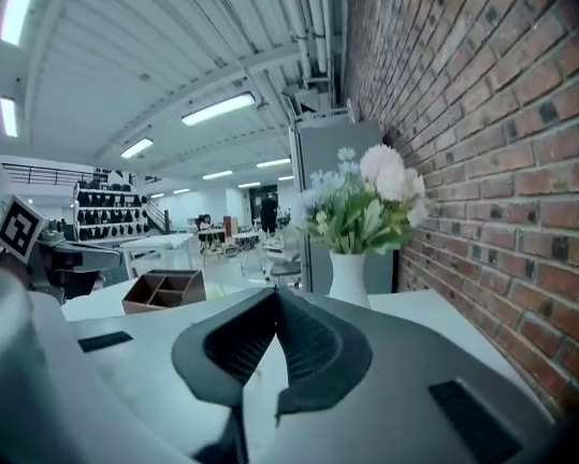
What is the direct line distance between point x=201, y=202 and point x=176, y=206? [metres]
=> 0.87 m.
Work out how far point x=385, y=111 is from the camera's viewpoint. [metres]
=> 0.75 m.
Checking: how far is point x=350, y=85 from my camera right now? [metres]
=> 1.20 m.
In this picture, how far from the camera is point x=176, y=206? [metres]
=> 3.93 m.
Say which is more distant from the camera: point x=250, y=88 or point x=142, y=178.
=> Point x=142, y=178.
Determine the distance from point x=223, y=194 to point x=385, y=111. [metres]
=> 3.72 m.
